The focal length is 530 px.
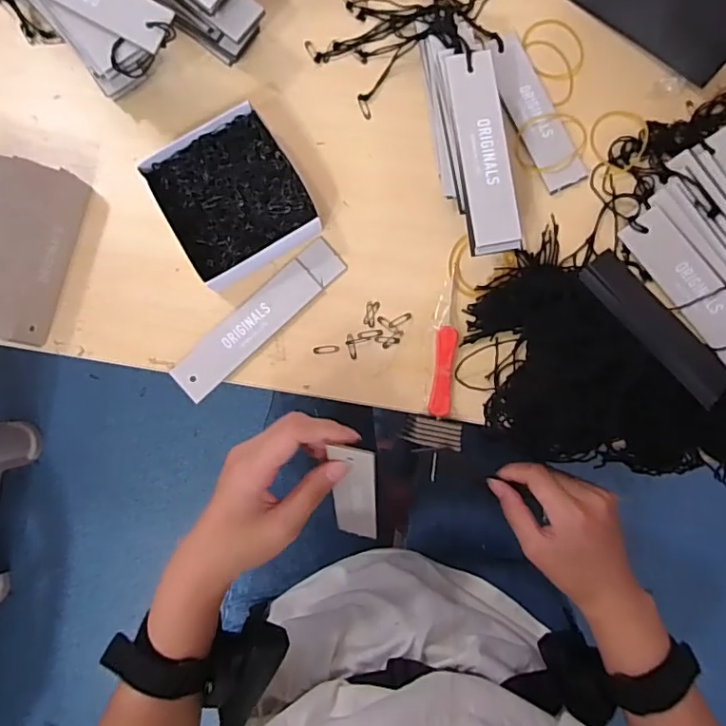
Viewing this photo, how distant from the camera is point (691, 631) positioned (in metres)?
1.08

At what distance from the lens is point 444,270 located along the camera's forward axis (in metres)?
0.40

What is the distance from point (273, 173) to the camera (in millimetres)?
388

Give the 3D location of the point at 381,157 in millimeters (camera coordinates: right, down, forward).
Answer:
(14, -158, 409)

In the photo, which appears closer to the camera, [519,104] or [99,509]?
[519,104]

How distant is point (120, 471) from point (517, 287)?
1.06 metres

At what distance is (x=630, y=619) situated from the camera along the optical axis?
0.38m

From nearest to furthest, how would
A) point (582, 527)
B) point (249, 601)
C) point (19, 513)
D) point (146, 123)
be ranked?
point (582, 527), point (146, 123), point (249, 601), point (19, 513)

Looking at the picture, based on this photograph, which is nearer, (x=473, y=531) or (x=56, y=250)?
(x=56, y=250)

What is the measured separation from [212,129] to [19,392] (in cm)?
100.0

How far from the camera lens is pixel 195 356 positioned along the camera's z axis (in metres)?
0.40

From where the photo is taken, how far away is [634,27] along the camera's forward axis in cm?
40.1

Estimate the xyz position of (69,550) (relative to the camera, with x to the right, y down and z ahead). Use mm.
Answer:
(-628, 402, 1136)

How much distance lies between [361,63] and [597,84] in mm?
182

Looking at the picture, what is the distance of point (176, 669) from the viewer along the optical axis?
1.142 feet

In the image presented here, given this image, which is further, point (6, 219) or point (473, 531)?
point (473, 531)

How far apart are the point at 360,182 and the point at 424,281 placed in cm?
9.1

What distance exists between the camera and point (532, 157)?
40.1 centimetres

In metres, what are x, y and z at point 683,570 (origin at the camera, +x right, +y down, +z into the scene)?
(0.658, 0.426, 1.089)

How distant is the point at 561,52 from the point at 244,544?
428mm

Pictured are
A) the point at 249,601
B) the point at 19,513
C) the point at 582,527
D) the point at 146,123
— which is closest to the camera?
the point at 582,527

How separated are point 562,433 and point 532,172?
0.20 meters

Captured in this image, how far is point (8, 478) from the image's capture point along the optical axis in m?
1.15
